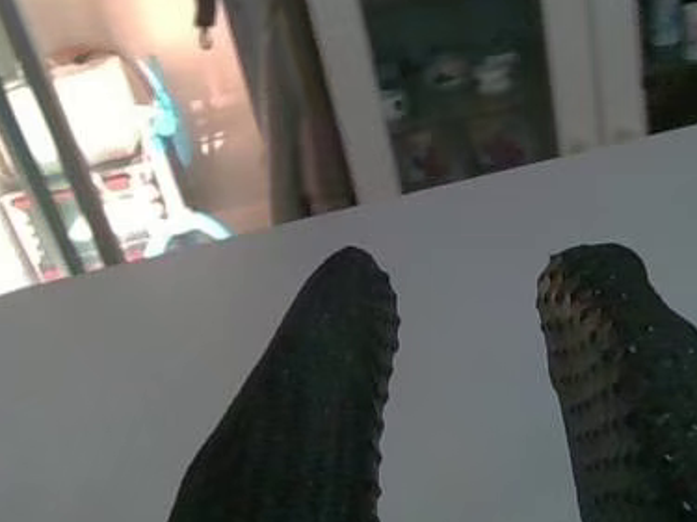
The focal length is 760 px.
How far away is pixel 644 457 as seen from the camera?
64mm

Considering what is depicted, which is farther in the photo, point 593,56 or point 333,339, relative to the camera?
point 593,56

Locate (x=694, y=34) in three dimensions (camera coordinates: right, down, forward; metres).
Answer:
(0.458, -0.301, 0.957)

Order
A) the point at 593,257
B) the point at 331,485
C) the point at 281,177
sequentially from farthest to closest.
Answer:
1. the point at 281,177
2. the point at 593,257
3. the point at 331,485

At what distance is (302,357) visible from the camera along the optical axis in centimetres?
7.5

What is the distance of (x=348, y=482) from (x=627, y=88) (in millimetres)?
986

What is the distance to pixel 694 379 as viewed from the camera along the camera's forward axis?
6.6 centimetres

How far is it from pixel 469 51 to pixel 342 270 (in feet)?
2.971

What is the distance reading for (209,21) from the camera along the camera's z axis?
1.139 meters

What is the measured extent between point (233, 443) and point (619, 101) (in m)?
0.986

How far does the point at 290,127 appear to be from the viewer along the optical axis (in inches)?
46.00

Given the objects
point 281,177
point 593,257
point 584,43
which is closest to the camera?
point 593,257

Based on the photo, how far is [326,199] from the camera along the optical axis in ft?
3.794

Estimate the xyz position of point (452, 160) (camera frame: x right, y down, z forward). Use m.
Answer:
(0.142, -0.136, 1.018)

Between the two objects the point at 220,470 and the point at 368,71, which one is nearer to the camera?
the point at 220,470

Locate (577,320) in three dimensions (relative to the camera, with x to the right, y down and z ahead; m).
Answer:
(0.026, 0.007, 0.084)

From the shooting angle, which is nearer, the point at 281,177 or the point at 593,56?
the point at 593,56

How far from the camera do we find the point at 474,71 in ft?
3.155

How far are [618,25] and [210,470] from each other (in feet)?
3.176

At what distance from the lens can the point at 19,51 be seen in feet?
3.770

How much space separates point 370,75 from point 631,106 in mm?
345

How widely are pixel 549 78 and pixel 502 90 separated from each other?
0.203 ft

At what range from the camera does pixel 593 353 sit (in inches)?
3.08
